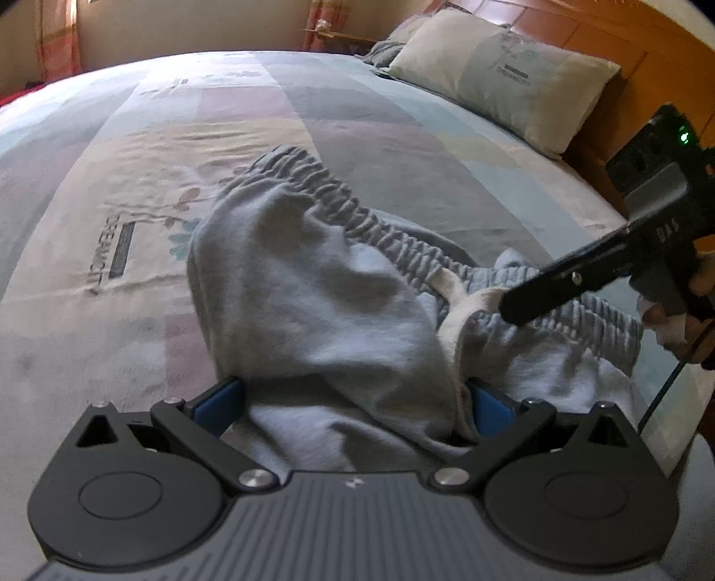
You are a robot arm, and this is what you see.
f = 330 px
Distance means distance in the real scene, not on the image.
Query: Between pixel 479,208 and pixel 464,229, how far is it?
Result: They're about 67 mm apart.
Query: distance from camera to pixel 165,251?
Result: Its depth is about 238 mm.
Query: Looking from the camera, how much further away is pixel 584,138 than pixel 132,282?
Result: I'd say 441 mm.
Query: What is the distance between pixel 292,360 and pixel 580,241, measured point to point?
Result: Approximately 474 mm.
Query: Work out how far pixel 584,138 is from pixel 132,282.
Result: approx 989 mm
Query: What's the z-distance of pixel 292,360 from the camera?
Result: I'd say 128 mm.
